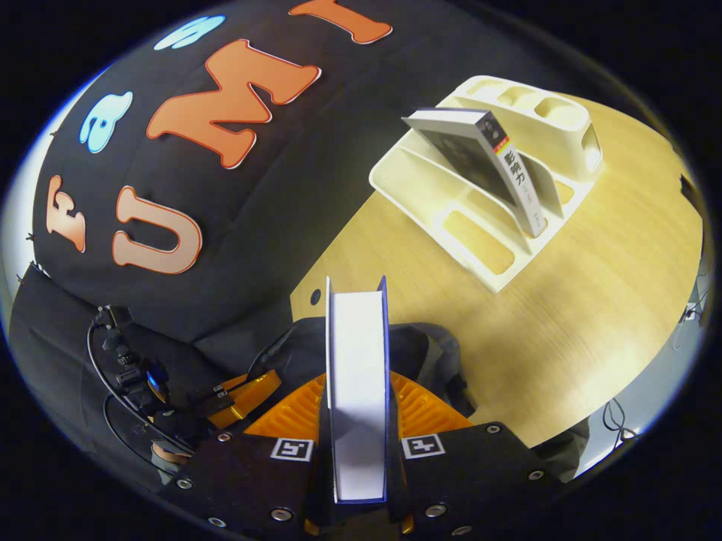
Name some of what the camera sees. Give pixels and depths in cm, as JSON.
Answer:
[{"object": "cream bookshelf", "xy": [489, 225], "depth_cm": 37.4}]

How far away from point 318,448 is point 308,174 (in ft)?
2.118

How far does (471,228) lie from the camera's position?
0.401 m

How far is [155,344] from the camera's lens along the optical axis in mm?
622

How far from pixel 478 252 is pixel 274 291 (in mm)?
672

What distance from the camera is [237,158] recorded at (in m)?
0.462

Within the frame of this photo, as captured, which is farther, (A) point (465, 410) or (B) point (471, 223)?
(B) point (471, 223)

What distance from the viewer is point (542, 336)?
0.794 feet

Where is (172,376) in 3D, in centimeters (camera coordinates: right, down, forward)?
(-68.9, 43.9, 59.4)

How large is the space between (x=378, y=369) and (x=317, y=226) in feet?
2.157

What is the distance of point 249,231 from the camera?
63.3 centimetres

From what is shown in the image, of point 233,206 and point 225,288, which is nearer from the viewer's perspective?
point 233,206

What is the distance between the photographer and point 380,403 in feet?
0.359

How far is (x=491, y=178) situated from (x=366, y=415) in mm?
310

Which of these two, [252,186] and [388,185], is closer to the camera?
[388,185]

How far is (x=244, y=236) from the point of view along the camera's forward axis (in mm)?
635

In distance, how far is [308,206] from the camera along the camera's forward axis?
65.8 cm

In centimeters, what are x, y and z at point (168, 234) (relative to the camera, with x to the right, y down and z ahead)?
(-53.7, -12.0, 50.8)
